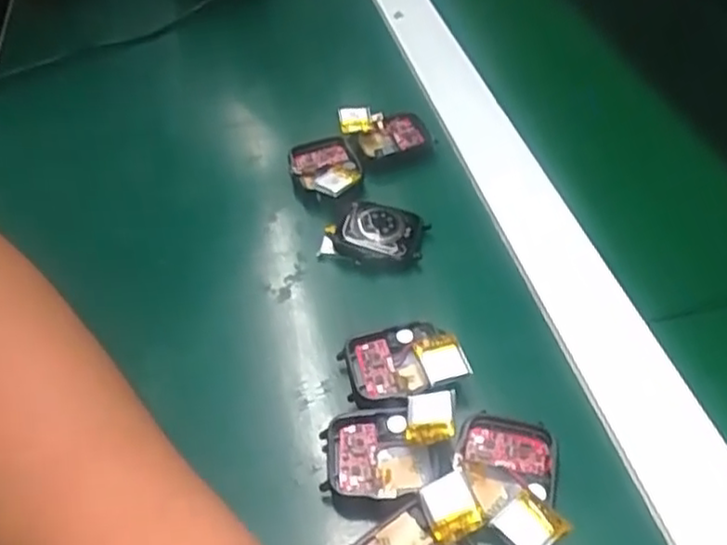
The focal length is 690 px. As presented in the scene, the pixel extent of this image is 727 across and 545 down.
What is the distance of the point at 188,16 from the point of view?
1.746 ft

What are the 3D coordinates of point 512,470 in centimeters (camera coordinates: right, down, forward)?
(5.6, 7.5, 26.8)

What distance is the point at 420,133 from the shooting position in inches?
16.22

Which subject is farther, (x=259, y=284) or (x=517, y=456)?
(x=259, y=284)

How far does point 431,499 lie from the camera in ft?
0.829

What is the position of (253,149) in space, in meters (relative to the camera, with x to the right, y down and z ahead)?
(-0.068, -0.076, 0.423)

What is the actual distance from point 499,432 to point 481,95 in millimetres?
395

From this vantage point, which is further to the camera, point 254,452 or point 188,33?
point 188,33

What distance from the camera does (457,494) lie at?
24.9cm

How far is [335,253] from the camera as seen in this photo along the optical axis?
355mm

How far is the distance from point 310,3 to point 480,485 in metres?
0.427

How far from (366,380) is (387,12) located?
1.067ft

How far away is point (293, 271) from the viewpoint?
1.157 feet

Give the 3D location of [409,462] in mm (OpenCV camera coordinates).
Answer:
(18, 75, 274)

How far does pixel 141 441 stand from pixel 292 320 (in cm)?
10.3

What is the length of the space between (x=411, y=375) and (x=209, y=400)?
0.090 metres

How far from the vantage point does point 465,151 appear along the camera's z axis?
631 millimetres

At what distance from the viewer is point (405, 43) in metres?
0.537

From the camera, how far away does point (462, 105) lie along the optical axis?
0.612 metres

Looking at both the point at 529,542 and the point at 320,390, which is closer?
the point at 529,542

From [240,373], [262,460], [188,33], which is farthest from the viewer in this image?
[188,33]

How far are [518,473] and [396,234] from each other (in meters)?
0.131

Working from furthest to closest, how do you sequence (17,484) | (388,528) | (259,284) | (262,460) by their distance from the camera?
(259,284), (262,460), (388,528), (17,484)
